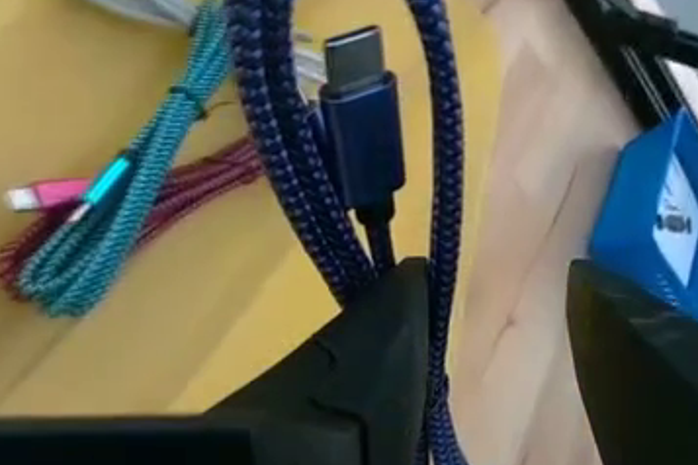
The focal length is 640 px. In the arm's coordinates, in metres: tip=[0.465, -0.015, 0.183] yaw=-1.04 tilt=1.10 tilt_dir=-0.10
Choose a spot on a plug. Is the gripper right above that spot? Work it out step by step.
Plug: pixel (364, 141)
Where the gripper would land: (90, 380)
Error right in the image ≈ -0.035 m (as if seen from straight overhead; perspective puts the point's pixel right of the landing spot)
Error up in the image ≈ 0.013 m
Image right, in the arm's axes = (cos(yaw), sin(yaw)) = (cos(-1.04), sin(-1.04)) = (0.506, -0.862)
Image up, in the arm's axes = (-sin(yaw), cos(yaw)) = (0.862, 0.506)
Move = error right * image right + error up * image up = -0.035 * (0.506, -0.862) + 0.013 * (0.862, 0.506) = (-0.007, 0.037) m
Target = tip + move = (0.465, -0.015) + (-0.007, 0.037) = (0.458, 0.022) m
Distance to move = sqrt((-0.007)^2 + 0.037^2) = 0.038 m
Lined up (within 0.02 m)? 0.038 >= 0.02, so no
